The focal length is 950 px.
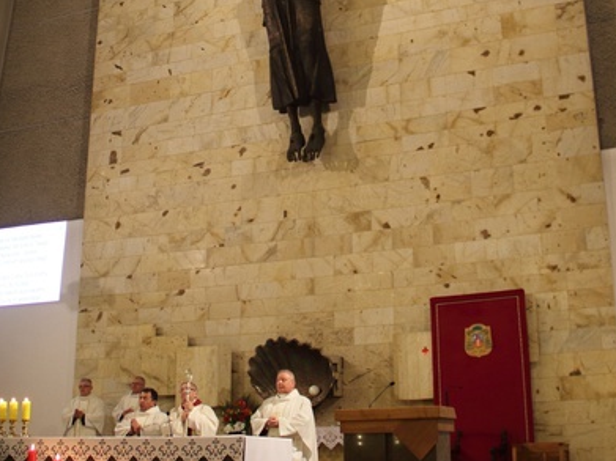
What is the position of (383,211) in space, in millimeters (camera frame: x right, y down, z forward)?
(822, -209, 10397)

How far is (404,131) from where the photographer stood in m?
10.5

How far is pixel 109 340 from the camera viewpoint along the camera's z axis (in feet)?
37.2

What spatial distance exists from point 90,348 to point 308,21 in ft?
15.2

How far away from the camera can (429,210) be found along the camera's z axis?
33.5ft

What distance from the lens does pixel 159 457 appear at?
6.85 metres

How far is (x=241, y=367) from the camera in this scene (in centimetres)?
1064

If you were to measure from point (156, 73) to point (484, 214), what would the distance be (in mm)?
4638

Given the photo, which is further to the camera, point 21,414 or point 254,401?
point 254,401

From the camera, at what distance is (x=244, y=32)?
1163 cm

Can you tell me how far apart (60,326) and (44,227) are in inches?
53.6

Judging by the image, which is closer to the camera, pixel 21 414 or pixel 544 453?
pixel 21 414

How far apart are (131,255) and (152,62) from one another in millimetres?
2518

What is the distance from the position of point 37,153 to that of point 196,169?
8.35 feet

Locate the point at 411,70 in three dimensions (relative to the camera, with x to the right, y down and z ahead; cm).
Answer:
(117, -181, 1068)

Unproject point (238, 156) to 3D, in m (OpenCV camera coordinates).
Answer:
(-0.82, -0.88, 11.26)

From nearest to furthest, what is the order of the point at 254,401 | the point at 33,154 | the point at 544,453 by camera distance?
1. the point at 544,453
2. the point at 254,401
3. the point at 33,154

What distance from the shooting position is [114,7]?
41.1 feet

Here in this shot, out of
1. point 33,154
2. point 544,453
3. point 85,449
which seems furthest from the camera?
point 33,154

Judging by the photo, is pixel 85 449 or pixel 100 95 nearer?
pixel 85 449

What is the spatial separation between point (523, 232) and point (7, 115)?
727 cm

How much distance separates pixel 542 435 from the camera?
365 inches

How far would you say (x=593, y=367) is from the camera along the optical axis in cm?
924
